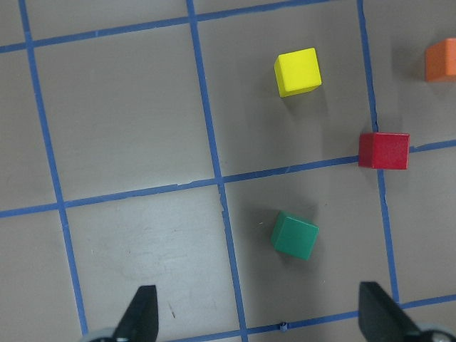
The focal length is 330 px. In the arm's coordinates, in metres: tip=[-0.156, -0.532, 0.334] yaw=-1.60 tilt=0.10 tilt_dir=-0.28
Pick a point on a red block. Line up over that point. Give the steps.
Red block: pixel (382, 149)
Where the gripper would land: (234, 207)
Gap right in the image ~ 0.199 m
Gap up in the image ~ 0.080 m
Image right, in the arm's axes = (cos(yaw), sin(yaw)) = (cos(-1.60), sin(-1.60)) = (-0.029, -1.000)
Image up, in the arm's axes = (-sin(yaw), cos(yaw)) = (1.000, -0.029)
Move = gap right * image right + gap up * image up = 0.199 * (-0.029, -1.000) + 0.080 * (1.000, -0.029) = (0.074, -0.201) m
New position = tip + move = (-0.156, -0.532) + (0.074, -0.201) = (-0.082, -0.733) m
Length of the move = sqrt(0.074**2 + (-0.201)**2) = 0.214 m
Lined up before moving (within 0.02 m)? 0.214 >= 0.02, so no
